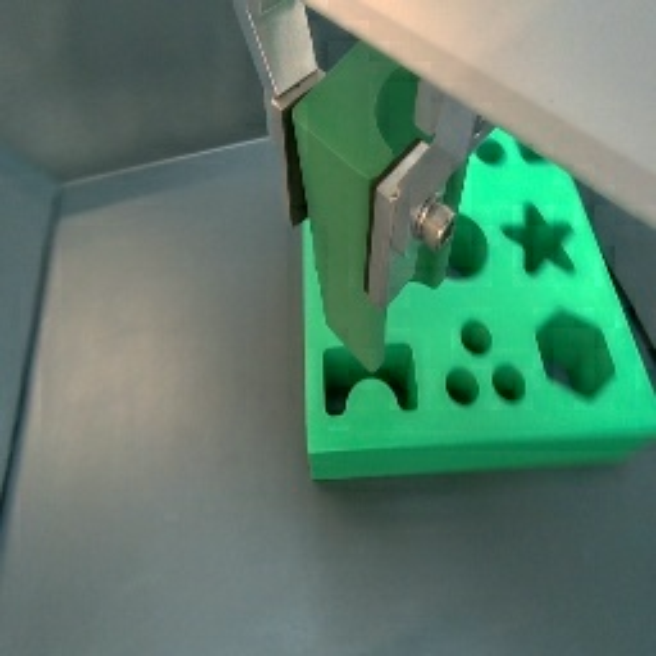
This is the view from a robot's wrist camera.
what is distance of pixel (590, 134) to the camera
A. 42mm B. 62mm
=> B. 62mm
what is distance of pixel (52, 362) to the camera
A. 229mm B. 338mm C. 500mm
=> B. 338mm
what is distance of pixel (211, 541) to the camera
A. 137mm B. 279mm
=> B. 279mm
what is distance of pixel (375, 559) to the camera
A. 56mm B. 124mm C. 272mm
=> C. 272mm
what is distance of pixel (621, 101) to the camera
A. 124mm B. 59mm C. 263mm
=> B. 59mm
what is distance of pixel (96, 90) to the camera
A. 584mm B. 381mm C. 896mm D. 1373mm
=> B. 381mm
